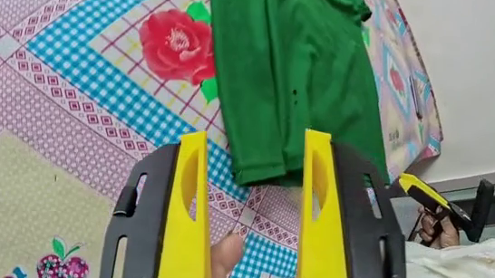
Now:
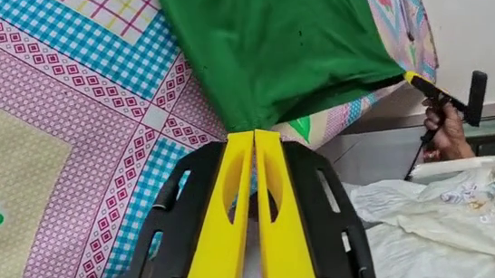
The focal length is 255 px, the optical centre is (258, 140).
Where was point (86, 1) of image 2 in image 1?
[199, 116]
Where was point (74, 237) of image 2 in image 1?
out of view
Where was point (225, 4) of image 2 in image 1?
[294, 119]
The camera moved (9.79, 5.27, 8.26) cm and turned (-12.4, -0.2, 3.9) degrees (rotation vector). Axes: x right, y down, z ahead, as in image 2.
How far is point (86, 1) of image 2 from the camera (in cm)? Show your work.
In image 1: (199, 116)
Lens distortion: too large to triangulate
Estimated depth ~ 19.5 cm
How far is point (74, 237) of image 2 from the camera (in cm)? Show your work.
In image 1: out of view, so can't triangulate
Estimated depth ~ 18.2 cm
